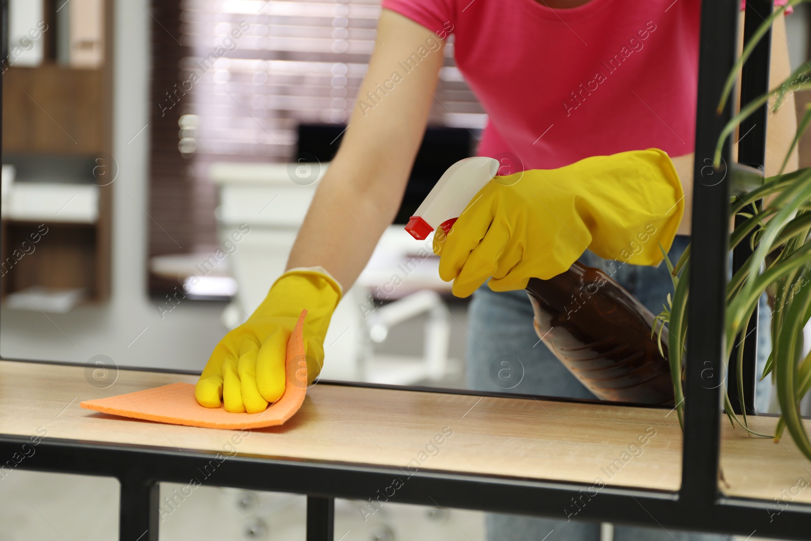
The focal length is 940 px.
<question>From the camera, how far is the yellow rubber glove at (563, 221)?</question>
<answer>That's 0.785 m.</answer>
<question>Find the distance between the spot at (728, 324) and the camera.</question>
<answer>0.588 m.</answer>
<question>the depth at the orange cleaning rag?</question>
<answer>Approximately 0.724 m.</answer>
